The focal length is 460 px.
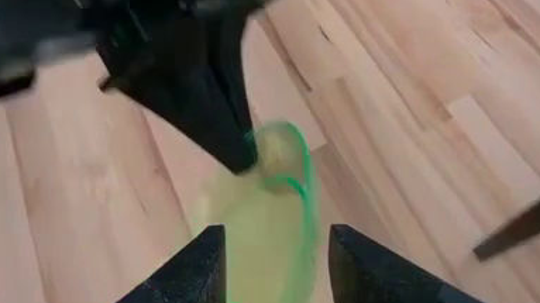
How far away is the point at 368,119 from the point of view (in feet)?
1.284

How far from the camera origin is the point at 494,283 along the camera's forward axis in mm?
324

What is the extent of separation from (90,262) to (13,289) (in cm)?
7.5

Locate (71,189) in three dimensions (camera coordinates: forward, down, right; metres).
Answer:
(0.412, 0.035, -0.185)

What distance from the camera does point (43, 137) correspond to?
1.450 ft

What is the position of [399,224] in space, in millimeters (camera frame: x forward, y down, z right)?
(351, 56, 97)

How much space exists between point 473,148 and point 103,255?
12.34 inches

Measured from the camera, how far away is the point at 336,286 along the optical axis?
0.100 m

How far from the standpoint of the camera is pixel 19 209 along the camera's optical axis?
41.2 centimetres

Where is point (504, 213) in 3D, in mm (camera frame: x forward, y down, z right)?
(343, 46, 170)

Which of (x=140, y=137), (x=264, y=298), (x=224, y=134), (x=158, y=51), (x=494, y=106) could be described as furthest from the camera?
(x=140, y=137)

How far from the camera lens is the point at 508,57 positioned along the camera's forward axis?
0.394 metres

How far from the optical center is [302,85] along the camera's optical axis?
416mm

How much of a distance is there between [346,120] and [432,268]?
0.136 metres

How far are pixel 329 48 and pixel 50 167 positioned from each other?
0.287 m

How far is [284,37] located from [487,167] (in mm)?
211

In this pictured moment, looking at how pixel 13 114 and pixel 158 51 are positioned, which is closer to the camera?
pixel 158 51

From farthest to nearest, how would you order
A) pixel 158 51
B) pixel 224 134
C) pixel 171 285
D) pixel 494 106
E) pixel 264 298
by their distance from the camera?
pixel 494 106, pixel 264 298, pixel 224 134, pixel 158 51, pixel 171 285

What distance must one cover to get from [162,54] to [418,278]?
0.147 metres

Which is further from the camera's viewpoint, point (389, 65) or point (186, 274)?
point (389, 65)

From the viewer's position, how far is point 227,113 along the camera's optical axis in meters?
0.213

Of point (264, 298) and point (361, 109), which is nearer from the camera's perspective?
point (264, 298)

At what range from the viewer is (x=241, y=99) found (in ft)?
0.724
